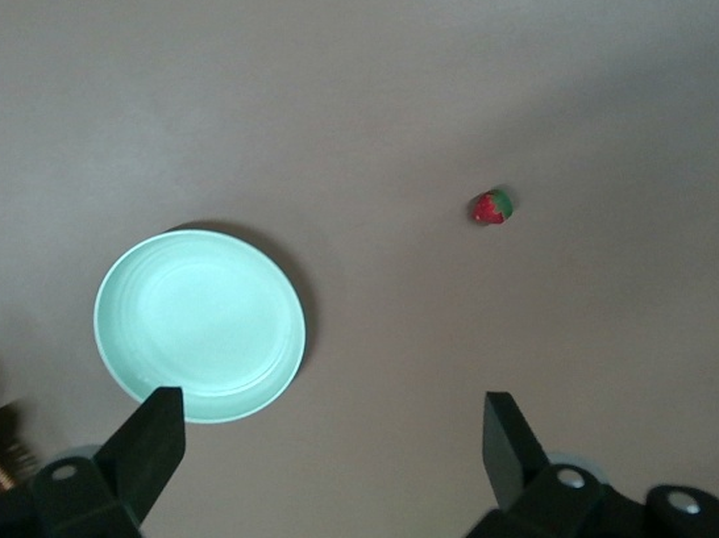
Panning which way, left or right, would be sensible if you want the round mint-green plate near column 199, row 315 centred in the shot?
Left
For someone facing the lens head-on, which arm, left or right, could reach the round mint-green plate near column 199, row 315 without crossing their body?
Right
